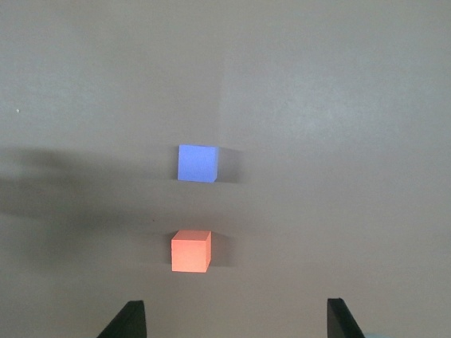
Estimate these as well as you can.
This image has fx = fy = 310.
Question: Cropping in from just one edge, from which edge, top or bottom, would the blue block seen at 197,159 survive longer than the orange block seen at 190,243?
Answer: Bottom.

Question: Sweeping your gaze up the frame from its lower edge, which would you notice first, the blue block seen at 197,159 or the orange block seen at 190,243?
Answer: The orange block.

